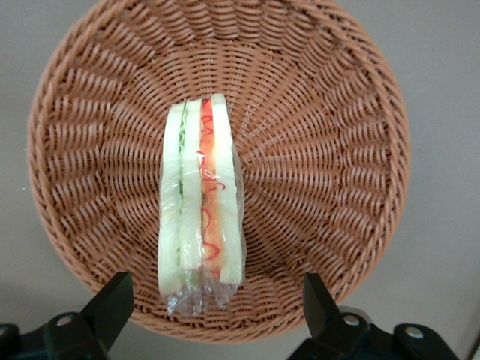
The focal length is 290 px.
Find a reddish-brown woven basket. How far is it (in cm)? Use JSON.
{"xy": [307, 82], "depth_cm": 25.3}
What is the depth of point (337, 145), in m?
0.259
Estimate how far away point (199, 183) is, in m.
0.187
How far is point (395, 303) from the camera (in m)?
0.304
